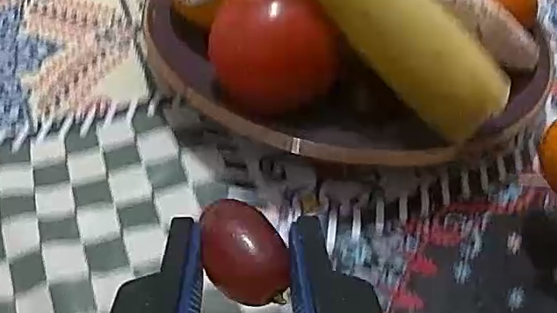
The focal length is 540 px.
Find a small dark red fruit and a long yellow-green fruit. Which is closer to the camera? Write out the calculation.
Small dark red fruit: pixel (243, 251), depth ≈ 11.9 cm
Long yellow-green fruit: pixel (385, 28), depth ≈ 18.1 cm
Depths: 11.9 < 18.1
Closer to the camera: small dark red fruit
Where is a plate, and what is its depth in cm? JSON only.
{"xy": [177, 80], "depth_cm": 20.9}
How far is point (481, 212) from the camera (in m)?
0.192
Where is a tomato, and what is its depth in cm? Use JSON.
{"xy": [273, 50], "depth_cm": 19.0}
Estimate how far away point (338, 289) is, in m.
0.094
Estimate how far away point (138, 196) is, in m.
0.198
